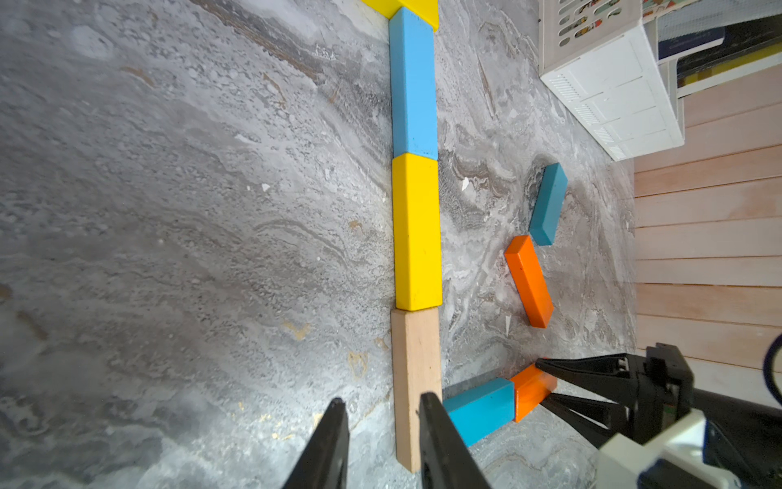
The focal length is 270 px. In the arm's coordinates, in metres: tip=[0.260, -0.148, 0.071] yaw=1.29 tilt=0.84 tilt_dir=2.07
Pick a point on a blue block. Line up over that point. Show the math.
Blue block: at (411, 34)
Going straight down, the gripper lands at: (315, 363)
Offset right in the picture ≈ 0.051 m
Offset up in the picture ≈ 0.182 m
Picture right, in the arm's axes = (cos(yaw), sin(yaw)) = (cos(1.29), sin(1.29)) = (0.277, 0.961)
Picture up, in the arm's axes = (-sin(yaw), cos(yaw)) = (-0.961, 0.277)
Move = offset right × picture right + offset up × picture up = 0.051 × (0.277, 0.961) + 0.182 × (-0.961, 0.277) = (-0.161, 0.099) m
New position = tip + move = (0.260, -0.148) + (-0.161, 0.099) = (0.099, -0.049) m
Distance to move = √((-0.161)² + 0.099²) = 0.189 m
Lined up already (within 0.02 m)? 0.189 ≥ 0.02, so no
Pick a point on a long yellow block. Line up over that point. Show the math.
Long yellow block: at (414, 170)
Going straight down, the gripper lands at: (315, 363)
Offset right in the picture ≈ 0.054 m
Offset up in the picture ≈ 0.102 m
Picture right, in the arm's axes = (cos(yaw), sin(yaw)) = (cos(1.29), sin(1.29)) = (0.277, 0.961)
Picture up, in the arm's axes = (-sin(yaw), cos(yaw)) = (-0.961, 0.277)
Move = offset right × picture right + offset up × picture up = 0.054 × (0.277, 0.961) + 0.102 × (-0.961, 0.277) = (-0.083, 0.080) m
New position = tip + move = (0.260, -0.148) + (-0.083, 0.080) = (0.177, -0.068) m
Distance to move = √((-0.083)² + 0.080²) = 0.115 m
Lined up already (within 0.02 m)? 0.115 ≥ 0.02, so no
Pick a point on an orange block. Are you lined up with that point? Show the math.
Orange block: at (519, 253)
Going straight down, the gripper lands at: (315, 363)
Offset right in the picture ≈ 0.187 m
Offset up in the picture ≈ 0.059 m
Picture right, in the arm's axes = (cos(yaw), sin(yaw)) = (cos(1.29), sin(1.29)) = (0.277, 0.961)
Picture up, in the arm's axes = (-sin(yaw), cos(yaw)) = (-0.961, 0.277)
Move = offset right × picture right + offset up × picture up = 0.187 × (0.277, 0.961) + 0.059 × (-0.961, 0.277) = (-0.005, 0.196) m
New position = tip + move = (0.260, -0.148) + (-0.005, 0.196) = (0.255, 0.048) m
Distance to move = √((-0.005)² + 0.196²) = 0.196 m
Lined up (within 0.02 m)? 0.196 ≥ 0.02, so no
